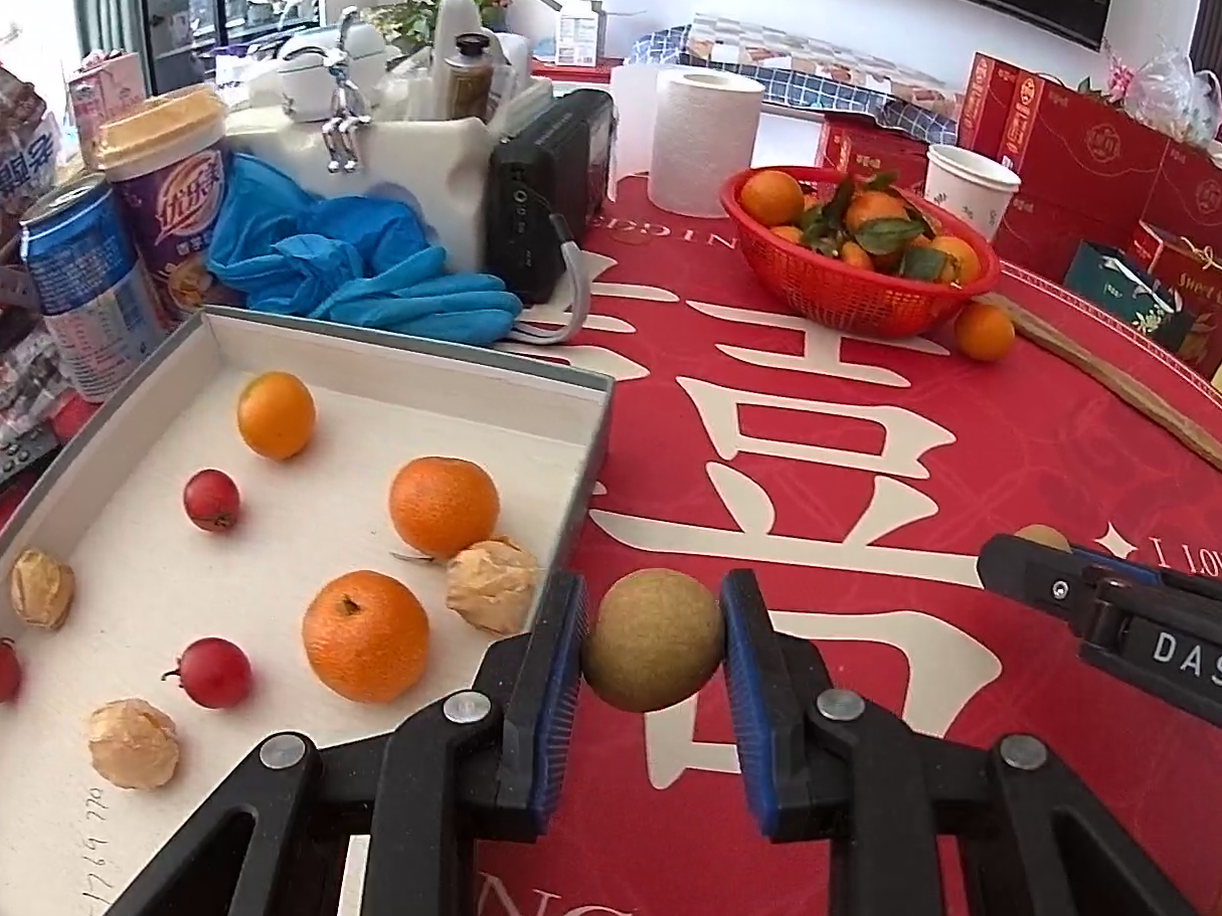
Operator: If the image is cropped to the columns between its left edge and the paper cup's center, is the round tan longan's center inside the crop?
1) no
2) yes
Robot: 2) yes
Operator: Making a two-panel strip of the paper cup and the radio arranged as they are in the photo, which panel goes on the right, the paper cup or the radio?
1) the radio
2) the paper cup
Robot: 2) the paper cup
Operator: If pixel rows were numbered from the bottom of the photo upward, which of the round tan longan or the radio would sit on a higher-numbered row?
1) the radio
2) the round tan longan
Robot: 1) the radio
